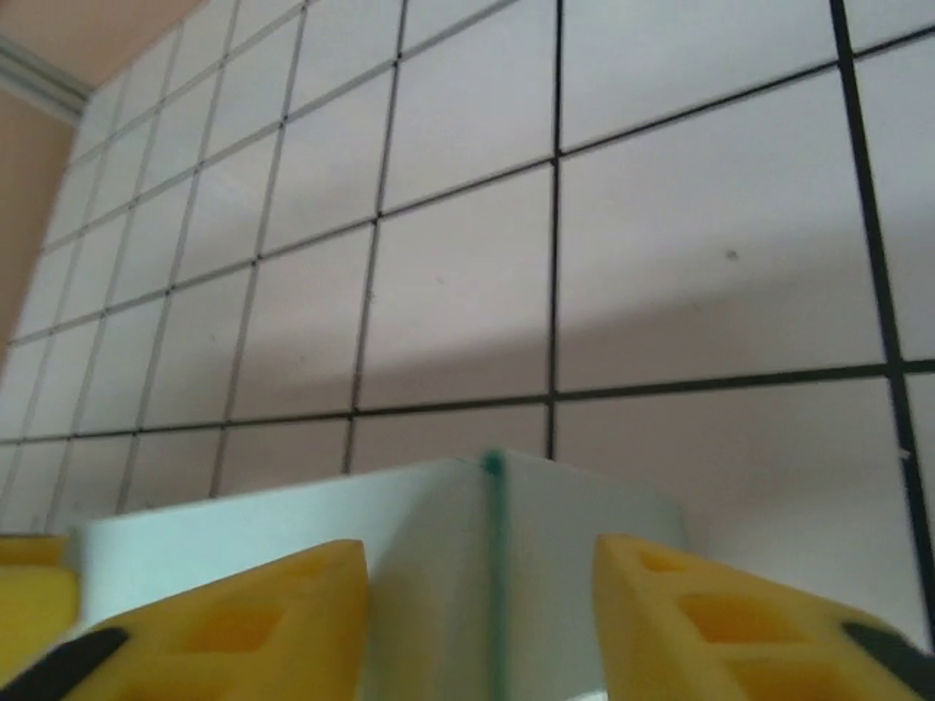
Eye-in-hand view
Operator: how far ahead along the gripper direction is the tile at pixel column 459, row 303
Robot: 160 mm
